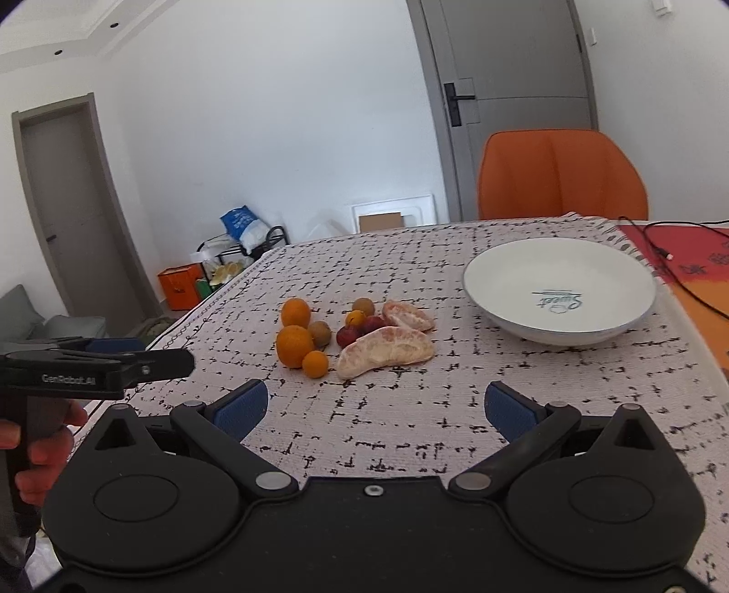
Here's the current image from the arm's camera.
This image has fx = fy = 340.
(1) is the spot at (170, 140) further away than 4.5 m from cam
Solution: No.
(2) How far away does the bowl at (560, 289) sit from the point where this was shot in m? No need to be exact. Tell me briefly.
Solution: Estimated at 0.3 m.
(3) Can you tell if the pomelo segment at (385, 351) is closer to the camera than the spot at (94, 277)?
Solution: Yes.
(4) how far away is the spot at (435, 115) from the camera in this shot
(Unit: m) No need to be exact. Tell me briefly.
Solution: Looks like 1.5 m.
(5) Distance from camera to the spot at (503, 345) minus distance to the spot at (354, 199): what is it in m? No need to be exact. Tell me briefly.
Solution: Around -1.6 m, I think.
